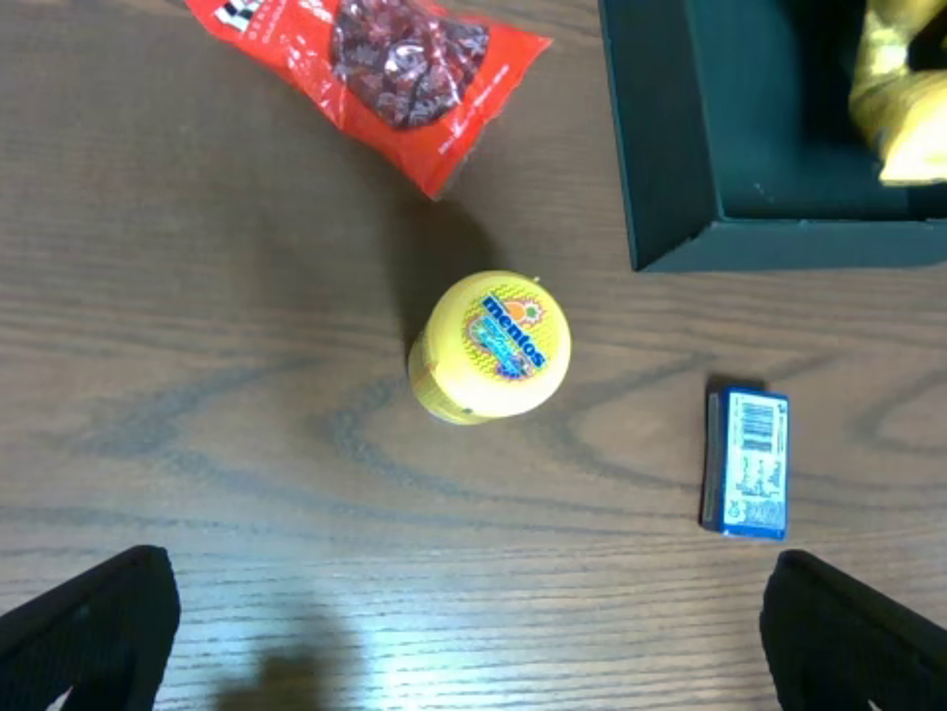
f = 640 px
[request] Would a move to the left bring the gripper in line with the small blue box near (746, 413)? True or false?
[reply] False.
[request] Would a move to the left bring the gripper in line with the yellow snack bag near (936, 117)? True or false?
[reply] False.
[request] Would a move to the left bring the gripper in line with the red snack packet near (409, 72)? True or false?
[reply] True.
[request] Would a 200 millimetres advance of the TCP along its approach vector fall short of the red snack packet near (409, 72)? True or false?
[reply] True.
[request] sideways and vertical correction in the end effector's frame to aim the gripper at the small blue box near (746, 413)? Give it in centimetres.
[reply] The gripper should go 14.8 centimetres right and 10.2 centimetres down.
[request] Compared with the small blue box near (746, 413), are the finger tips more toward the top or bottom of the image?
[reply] The finger tips are nearer the bottom of the image than the small blue box near (746, 413).
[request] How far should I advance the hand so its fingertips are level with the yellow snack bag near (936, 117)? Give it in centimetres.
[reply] Approx. 25.0 centimetres.
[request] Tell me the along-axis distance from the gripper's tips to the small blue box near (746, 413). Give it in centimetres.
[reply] 21.7 centimetres from the fingertips.
